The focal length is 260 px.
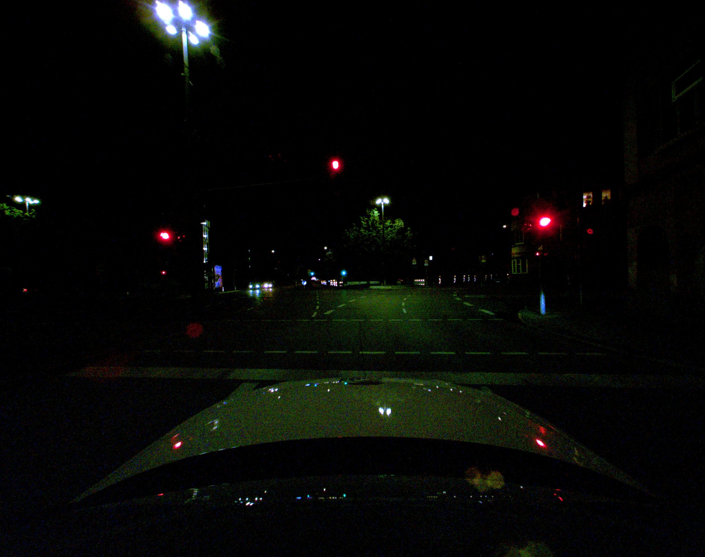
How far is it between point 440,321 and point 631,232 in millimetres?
6462

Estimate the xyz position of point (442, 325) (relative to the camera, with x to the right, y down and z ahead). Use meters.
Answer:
(2.63, 1.49, 8.10)

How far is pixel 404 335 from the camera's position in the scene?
22.6ft

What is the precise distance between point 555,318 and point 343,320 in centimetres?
707

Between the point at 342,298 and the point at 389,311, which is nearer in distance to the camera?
the point at 389,311

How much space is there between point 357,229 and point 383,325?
114 feet

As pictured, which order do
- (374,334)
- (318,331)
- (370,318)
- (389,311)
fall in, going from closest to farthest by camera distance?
(374,334) → (318,331) → (370,318) → (389,311)

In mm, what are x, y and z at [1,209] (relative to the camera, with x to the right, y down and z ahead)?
(-38897, -7296, 28852)

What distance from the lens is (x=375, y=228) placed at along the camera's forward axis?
42.3 meters

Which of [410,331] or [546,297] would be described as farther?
[546,297]

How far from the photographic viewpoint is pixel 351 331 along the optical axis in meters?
7.56

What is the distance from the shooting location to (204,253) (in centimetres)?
6868

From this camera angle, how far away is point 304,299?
2013cm

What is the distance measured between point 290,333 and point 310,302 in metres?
9.81

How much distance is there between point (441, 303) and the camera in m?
14.4

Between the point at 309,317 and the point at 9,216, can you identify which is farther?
the point at 9,216

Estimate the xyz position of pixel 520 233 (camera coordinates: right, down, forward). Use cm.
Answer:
(1763, -467, 2846)

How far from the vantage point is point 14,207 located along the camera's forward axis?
28.5 meters

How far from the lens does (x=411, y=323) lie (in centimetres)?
866

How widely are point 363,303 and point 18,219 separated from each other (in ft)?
131

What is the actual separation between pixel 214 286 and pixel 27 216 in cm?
2024

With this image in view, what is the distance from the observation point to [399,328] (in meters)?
8.00

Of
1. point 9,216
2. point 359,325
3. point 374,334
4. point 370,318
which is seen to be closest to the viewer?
point 374,334
